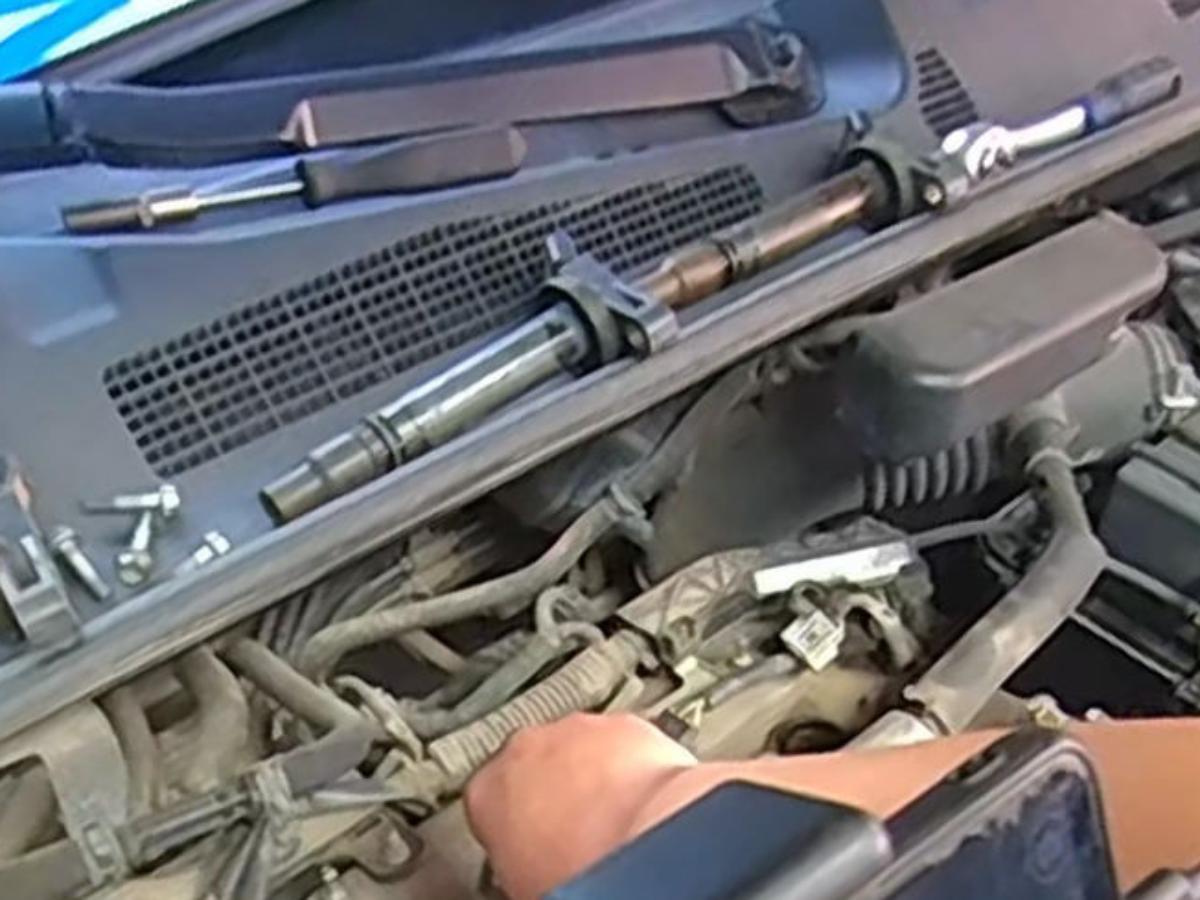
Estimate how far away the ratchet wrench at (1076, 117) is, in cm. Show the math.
Opposite edges: (944, 161), (1182, 75)
Physical size across the view ≈ 12.9 cm
Size in the image = √((1182 − 944)² + (161 − 75)²) = 253 px
Focal length ≈ 1360 px
Depth = focal length × physical size / size in the image = 1360 × 12.9 / 253 = 69.3 cm
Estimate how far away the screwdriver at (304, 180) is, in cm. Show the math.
Opposite edges: (65, 226), (527, 147)
Physical size across the view ≈ 19.4 cm
Size in the image = √((527 − 65)² + (226 − 147)²) = 469 px
Depth = focal length × physical size / size in the image = 1360 × 19.4 / 469 = 56.3 cm
